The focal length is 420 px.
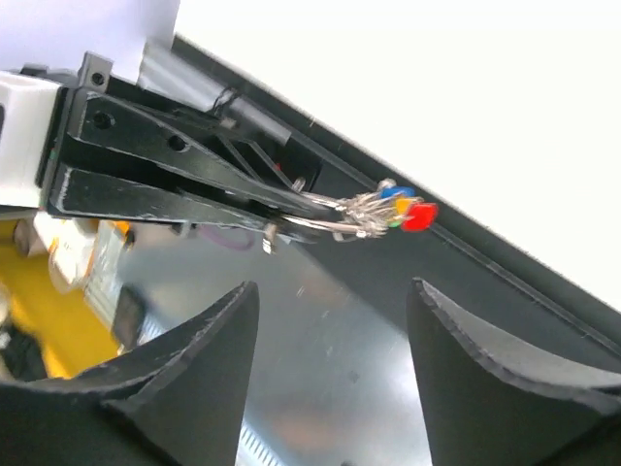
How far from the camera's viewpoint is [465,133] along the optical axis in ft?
1.387

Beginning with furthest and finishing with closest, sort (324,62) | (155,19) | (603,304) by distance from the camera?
1. (155,19)
2. (324,62)
3. (603,304)

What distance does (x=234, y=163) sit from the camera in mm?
246

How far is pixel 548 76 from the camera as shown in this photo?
1.212 ft

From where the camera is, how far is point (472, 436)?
7.8 cm

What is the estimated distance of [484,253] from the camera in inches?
17.02

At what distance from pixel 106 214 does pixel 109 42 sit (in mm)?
590

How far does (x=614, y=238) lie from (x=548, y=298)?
0.083 meters

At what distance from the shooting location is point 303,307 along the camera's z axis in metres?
0.588

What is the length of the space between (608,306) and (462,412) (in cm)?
37.6

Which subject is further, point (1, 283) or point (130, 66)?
point (1, 283)

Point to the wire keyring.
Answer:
(330,226)

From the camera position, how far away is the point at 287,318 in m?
0.610

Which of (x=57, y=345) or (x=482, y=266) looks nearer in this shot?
(x=482, y=266)

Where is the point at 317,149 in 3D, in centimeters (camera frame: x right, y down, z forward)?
(1.0, -10.7, 54.1)

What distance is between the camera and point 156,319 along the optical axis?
818 mm

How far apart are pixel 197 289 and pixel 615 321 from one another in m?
0.597

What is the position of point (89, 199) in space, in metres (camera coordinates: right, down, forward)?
(-0.103, -0.016, 0.201)
